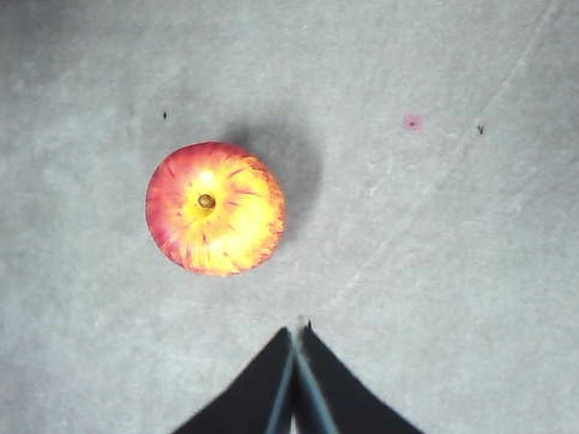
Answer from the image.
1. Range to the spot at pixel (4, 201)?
approximately 39.7 cm
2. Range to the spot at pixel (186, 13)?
approximately 36.3 cm
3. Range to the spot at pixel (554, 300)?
approximately 29.2 cm
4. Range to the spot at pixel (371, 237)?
approximately 32.2 cm
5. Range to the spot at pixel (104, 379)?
approximately 36.7 cm
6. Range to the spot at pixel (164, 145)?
approximately 36.3 cm
